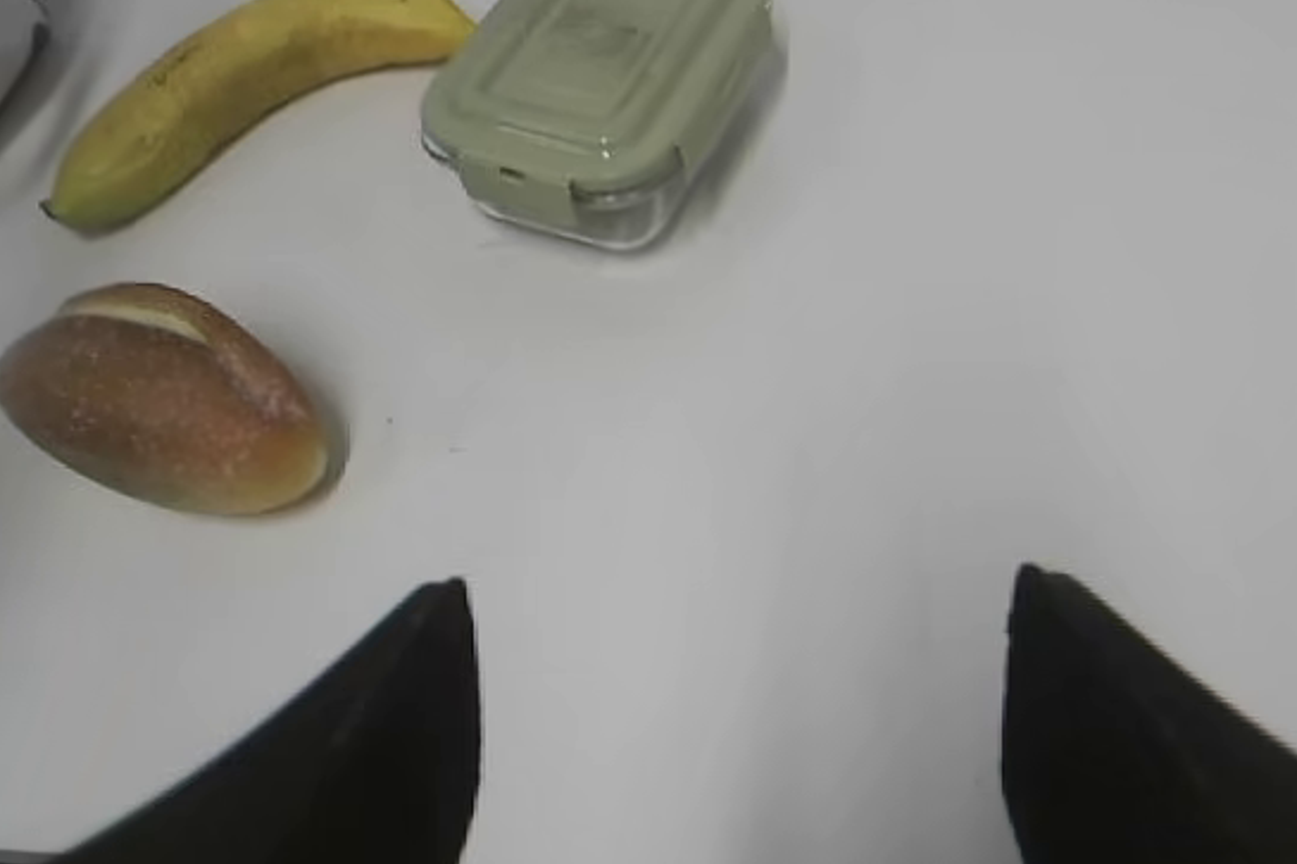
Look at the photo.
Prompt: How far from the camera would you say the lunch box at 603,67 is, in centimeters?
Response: It's about 43.6 cm away.

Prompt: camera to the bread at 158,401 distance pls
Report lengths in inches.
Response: Somewhere near 14.4 in.

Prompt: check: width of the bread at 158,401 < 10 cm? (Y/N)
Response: Y

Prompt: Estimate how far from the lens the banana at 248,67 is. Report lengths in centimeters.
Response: Looks like 50.1 cm.

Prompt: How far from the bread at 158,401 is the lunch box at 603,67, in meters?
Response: Just about 0.193 m.

